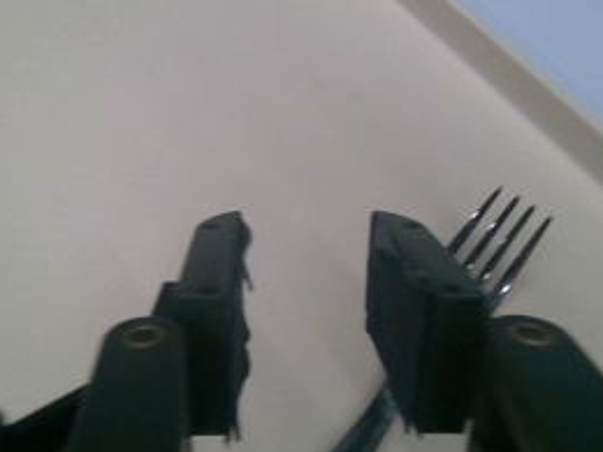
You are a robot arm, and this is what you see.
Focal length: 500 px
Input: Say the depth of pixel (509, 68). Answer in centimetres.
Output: approximately 18.9 cm
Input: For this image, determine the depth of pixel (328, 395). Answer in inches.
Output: approximately 6.4 in
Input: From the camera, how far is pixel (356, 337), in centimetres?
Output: approximately 16.7 cm
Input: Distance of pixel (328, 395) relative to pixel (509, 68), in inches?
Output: approximately 5.2 in
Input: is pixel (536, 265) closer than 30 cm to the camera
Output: yes
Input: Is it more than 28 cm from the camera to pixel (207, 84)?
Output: no
